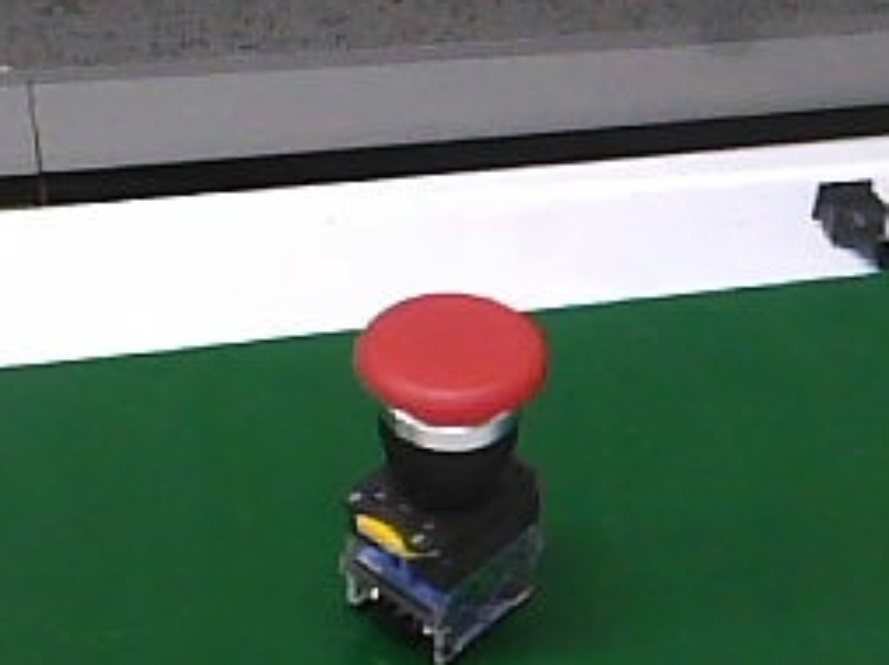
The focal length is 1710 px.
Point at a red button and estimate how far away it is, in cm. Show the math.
Location: (456, 362)
Endpoints: (355, 360), (544, 360)
Size in pixels = 544 - 355 = 189 px
Physical size: about 3.7 cm
Depth = focal length * physical size / size in pixels = 1710 * 3.7 / 189 = 33.5 cm
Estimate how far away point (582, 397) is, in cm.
44.5
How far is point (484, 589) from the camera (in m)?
0.37
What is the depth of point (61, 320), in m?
0.58
